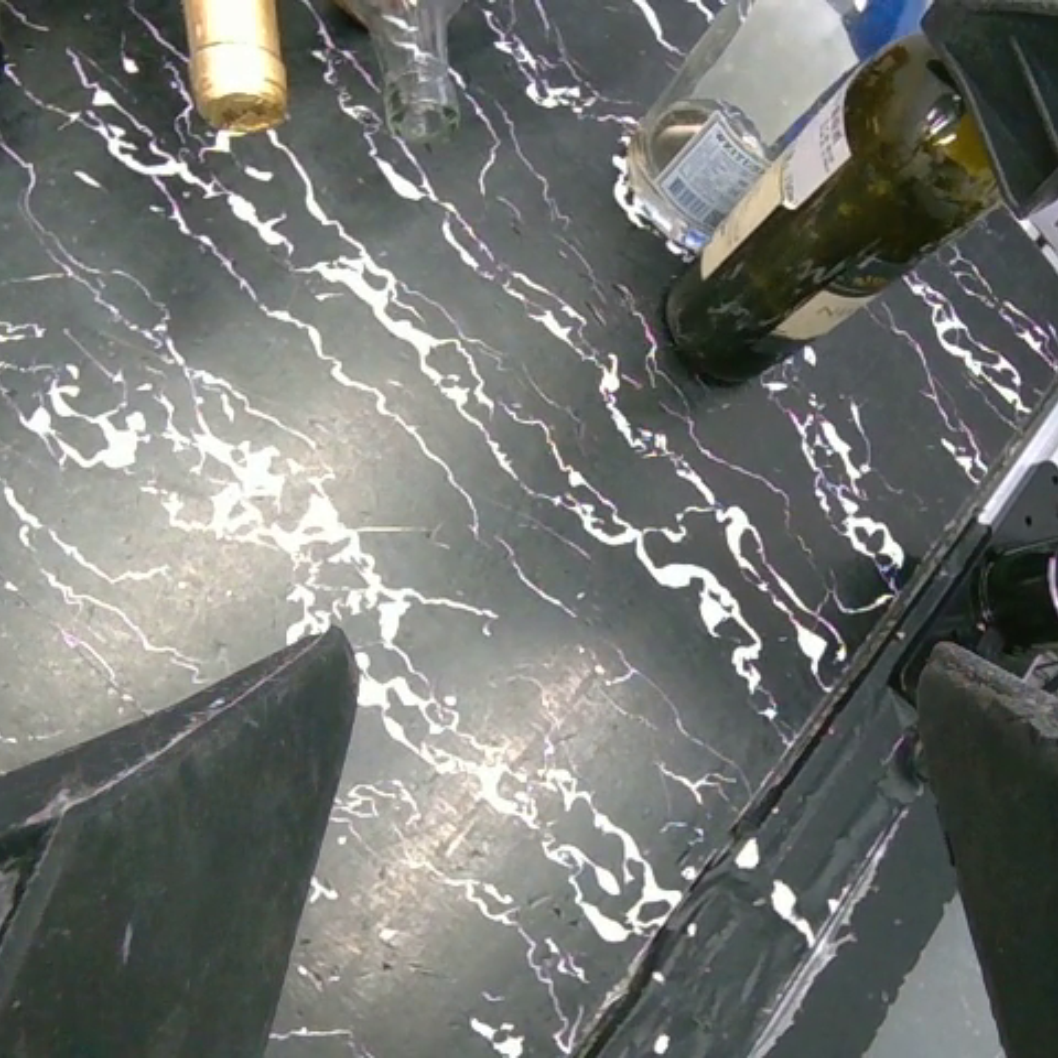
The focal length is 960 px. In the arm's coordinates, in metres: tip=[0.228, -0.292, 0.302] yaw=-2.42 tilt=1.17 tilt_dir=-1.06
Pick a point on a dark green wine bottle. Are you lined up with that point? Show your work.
Dark green wine bottle: at (878, 186)
Where the gripper would land if it went straight down: (328, 729)
Error right in the image: about 0.152 m
Error up in the image: about 0.193 m
Image right, in the arm's axes = (cos(yaw), sin(yaw)) = (cos(-2.42), sin(-2.42)) = (-0.751, -0.661)
Image up, in the arm's axes = (-sin(yaw), cos(yaw)) = (0.661, -0.751)
Move = error right * image right + error up * image up = 0.152 * (-0.751, -0.661) + 0.193 * (0.661, -0.751) = (0.013, -0.245) m
Target = tip + move = (0.228, -0.292) + (0.013, -0.245) = (0.241, -0.537) m
Length of the move = sqrt(0.013^2 + (-0.245)^2) = 0.245 m
Lined up (within 0.02 m)? 0.245 >= 0.02, so no
